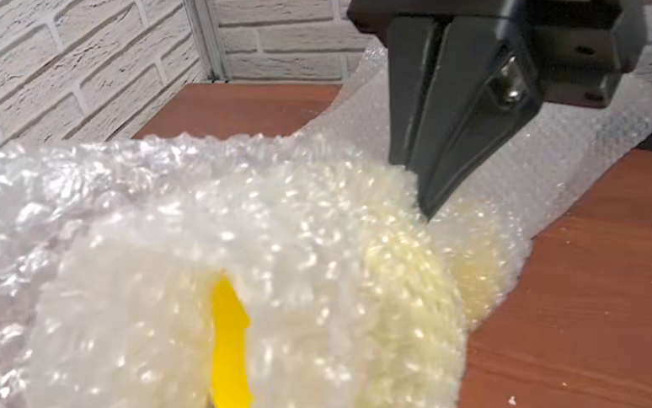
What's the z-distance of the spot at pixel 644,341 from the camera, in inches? Approximately 18.5 in.
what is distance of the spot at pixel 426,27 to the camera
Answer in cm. 25.3 cm from the camera.
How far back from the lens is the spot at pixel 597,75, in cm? I'd estimate 25.0 cm.
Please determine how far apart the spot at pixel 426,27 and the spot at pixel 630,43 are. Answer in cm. Around 6.9 cm.
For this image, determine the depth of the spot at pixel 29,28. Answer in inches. Somewhere near 26.6 in.
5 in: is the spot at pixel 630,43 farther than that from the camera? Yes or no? yes
